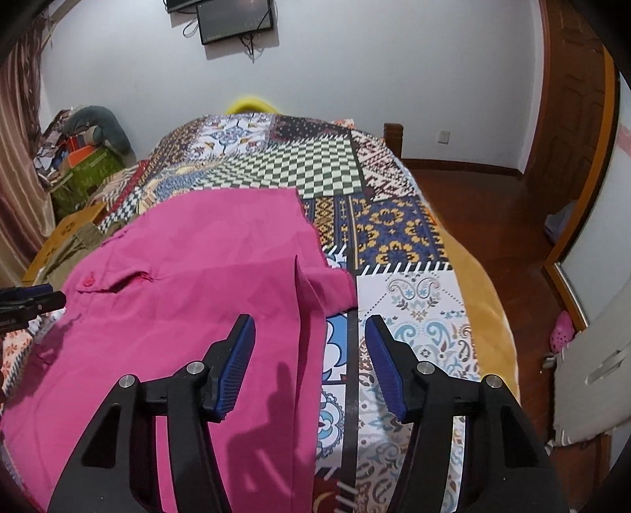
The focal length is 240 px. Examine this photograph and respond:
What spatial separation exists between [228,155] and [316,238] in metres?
0.38

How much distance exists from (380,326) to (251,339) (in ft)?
0.19

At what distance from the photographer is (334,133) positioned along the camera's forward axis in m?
0.47

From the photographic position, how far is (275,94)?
114.3 cm

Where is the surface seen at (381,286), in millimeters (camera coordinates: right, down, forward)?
(66, 22, 211)

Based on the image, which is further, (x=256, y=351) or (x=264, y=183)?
(x=264, y=183)

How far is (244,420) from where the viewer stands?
129 millimetres

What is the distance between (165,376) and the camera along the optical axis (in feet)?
0.45

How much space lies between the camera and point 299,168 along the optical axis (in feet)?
1.32

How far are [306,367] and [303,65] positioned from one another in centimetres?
143.5

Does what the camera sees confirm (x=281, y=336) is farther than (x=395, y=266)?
No

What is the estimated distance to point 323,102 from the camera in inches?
47.03

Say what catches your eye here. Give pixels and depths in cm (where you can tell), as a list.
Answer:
- pants (189, 268): 20.7 cm
- white appliance (591, 375)
- bedspread (409, 300): 19.6 cm

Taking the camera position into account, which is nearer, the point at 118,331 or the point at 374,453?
the point at 374,453

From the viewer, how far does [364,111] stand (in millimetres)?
1234

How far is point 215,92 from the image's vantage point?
1090 millimetres

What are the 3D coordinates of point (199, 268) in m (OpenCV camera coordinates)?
(-0.099, 0.007, 0.209)

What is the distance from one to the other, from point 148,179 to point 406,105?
143.3 cm
